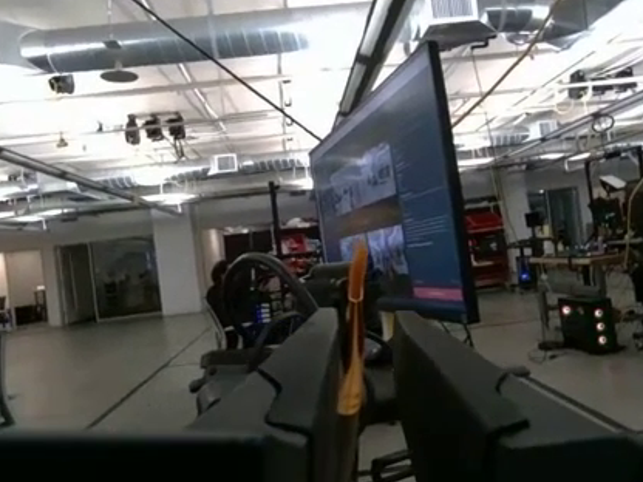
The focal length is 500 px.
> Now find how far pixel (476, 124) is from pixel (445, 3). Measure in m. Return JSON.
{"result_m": 2.41}
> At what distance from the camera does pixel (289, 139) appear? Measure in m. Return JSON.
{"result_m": 5.48}
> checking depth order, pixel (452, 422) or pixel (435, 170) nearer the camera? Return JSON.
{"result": "pixel (452, 422)"}
